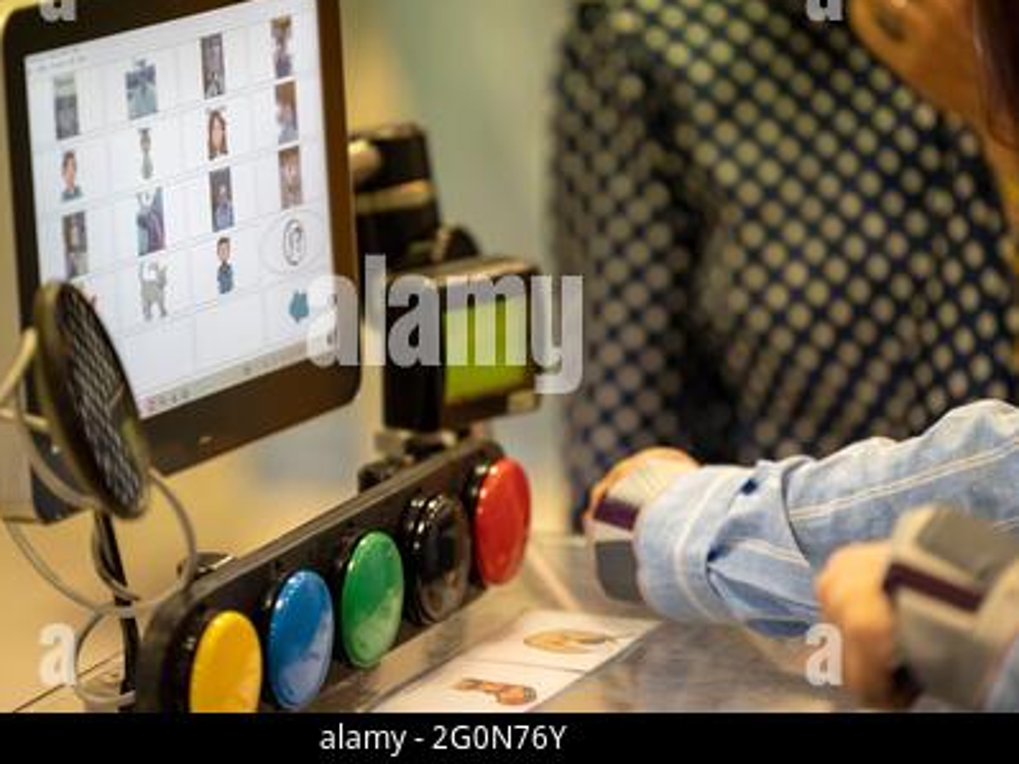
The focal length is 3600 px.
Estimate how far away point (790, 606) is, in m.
1.93
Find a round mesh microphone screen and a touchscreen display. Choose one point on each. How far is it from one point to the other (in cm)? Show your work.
Round mesh microphone screen: pixel (90, 402), depth ≈ 167.6 cm
Touchscreen display: pixel (190, 192), depth ≈ 184.0 cm
Gap across the image ≈ 11.0 cm
Depth gap = 184.0 - 167.6 = 16.4 cm
Straight-line distance = sqrt(gap across the image^2 + depth gap^2) = sqrt(11.0^2 + 16.4^2) = 19.7 cm
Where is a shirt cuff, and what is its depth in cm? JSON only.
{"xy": [685, 545], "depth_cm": 195.1}
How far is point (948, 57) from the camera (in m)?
2.35
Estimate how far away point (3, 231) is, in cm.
171.5
